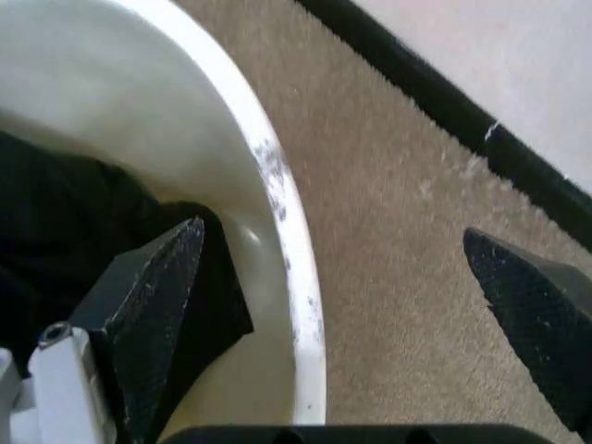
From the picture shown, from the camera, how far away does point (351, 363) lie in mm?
348

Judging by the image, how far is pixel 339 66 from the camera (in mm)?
403

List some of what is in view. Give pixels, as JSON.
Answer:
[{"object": "black bag", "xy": [65, 223]}]

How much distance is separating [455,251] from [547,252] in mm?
100

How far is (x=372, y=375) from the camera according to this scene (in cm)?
34.3

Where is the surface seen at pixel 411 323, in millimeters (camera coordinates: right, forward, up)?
(138, 346, -87)

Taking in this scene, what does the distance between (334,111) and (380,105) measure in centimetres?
6.0

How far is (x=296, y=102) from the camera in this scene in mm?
406

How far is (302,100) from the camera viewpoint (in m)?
0.41

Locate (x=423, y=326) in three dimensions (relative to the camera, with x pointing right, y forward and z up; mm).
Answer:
(151, 344, -90)

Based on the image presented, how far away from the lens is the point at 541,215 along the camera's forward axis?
0.34 metres

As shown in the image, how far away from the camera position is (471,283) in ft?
1.13

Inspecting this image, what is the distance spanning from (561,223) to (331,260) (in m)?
0.26

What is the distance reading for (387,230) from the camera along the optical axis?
36.5 centimetres

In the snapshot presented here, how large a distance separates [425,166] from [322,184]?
128mm
